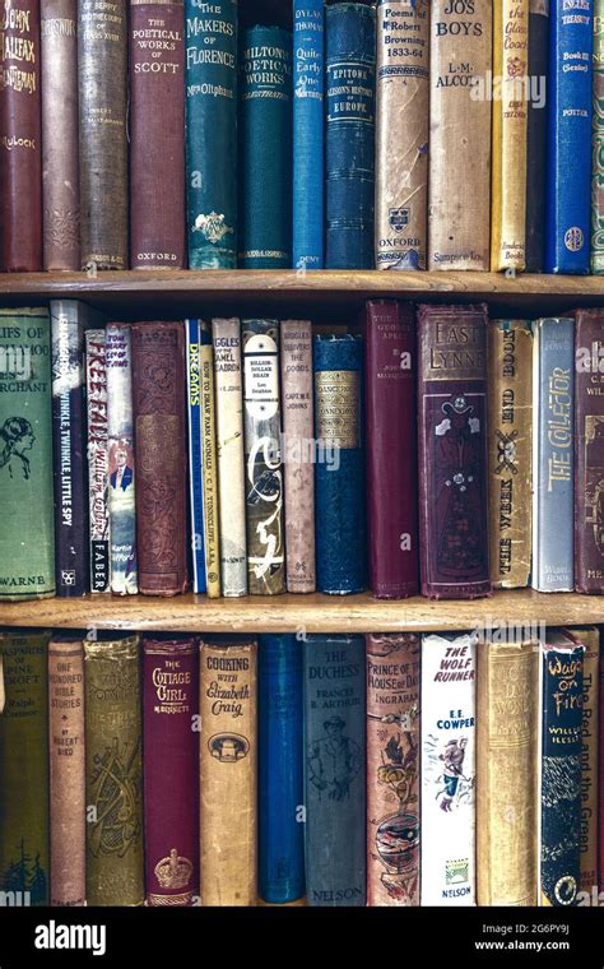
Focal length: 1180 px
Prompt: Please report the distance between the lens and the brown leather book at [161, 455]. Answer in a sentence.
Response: In this image, the depth of the brown leather book at [161, 455] is roughly 82.6 cm.

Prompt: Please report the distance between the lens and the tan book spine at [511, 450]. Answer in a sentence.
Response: In this image, the depth of the tan book spine at [511, 450] is roughly 83.8 cm.

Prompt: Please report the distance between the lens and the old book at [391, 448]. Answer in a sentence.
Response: In this image, the depth of the old book at [391, 448] is roughly 81.9 cm.

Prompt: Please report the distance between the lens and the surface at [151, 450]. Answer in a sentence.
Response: In this image, the depth of the surface at [151, 450] is roughly 82.6 cm.

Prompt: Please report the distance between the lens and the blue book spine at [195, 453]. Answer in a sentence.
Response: In this image, the depth of the blue book spine at [195, 453] is roughly 82.7 cm.

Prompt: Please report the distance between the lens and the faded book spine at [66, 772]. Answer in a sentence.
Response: In this image, the depth of the faded book spine at [66, 772] is roughly 82.0 cm.

